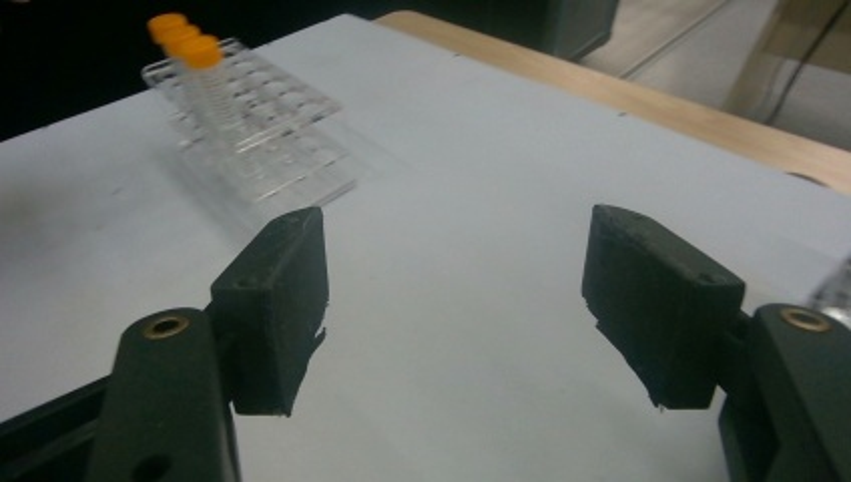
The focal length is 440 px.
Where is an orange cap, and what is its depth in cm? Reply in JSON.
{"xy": [199, 51], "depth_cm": 24.4}
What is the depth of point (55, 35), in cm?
51.3
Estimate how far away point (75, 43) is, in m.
0.530
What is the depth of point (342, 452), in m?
0.209
